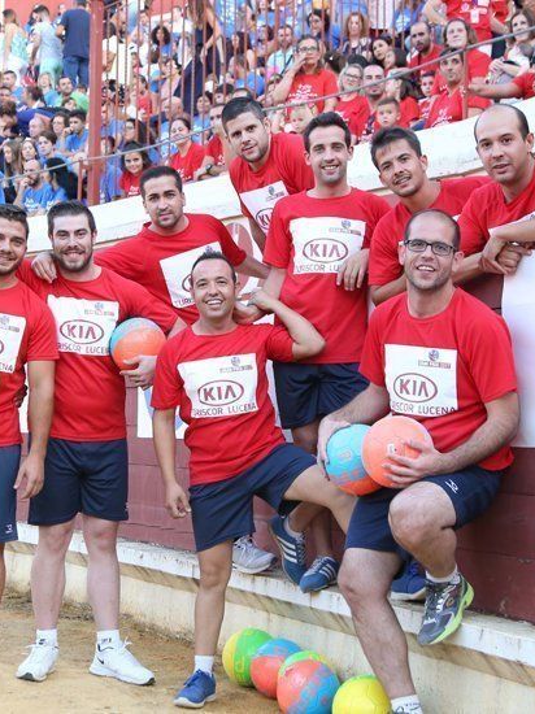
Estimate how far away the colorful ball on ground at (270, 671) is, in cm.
576.2
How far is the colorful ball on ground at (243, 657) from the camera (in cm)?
595.7
